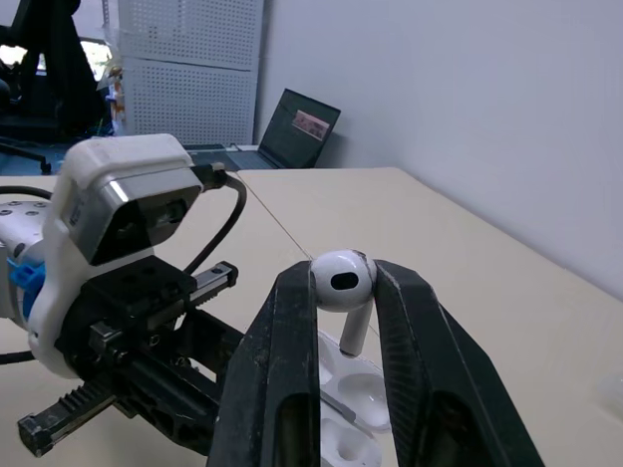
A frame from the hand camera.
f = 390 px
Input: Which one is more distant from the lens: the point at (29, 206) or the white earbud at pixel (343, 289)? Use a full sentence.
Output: Between the point at (29, 206) and the white earbud at pixel (343, 289), the greater distance from the camera belongs to the point at (29, 206).
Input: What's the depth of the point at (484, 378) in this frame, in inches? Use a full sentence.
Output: The camera sees the point at (484, 378) at a depth of 2.4 inches.
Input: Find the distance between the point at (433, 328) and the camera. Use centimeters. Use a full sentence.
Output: The point at (433, 328) lies at roughly 6.9 centimeters from the camera.
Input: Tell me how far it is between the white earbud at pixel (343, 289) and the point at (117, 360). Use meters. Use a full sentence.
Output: The actual distance between the white earbud at pixel (343, 289) and the point at (117, 360) is close to 0.105 meters.
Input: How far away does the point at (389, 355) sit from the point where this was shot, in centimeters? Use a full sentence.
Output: Measured from the camera, the point at (389, 355) is 7.8 centimeters away.
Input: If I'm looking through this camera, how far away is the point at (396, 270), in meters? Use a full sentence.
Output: From the viewpoint of this photo, the point at (396, 270) is 0.090 meters away.
